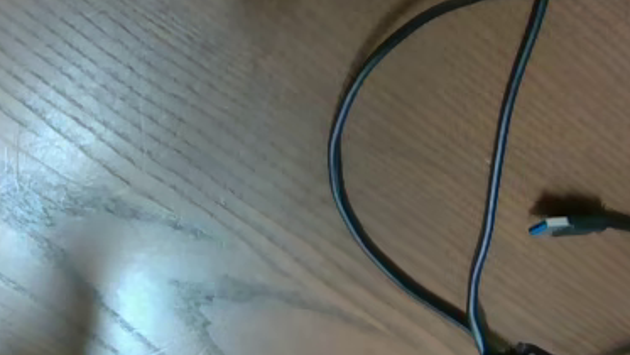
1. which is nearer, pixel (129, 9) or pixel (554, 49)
Pixel (129, 9).
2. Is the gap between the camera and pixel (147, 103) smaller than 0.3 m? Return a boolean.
True
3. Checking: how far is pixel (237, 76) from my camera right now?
0.226 m.
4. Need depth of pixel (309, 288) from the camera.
0.271 m.
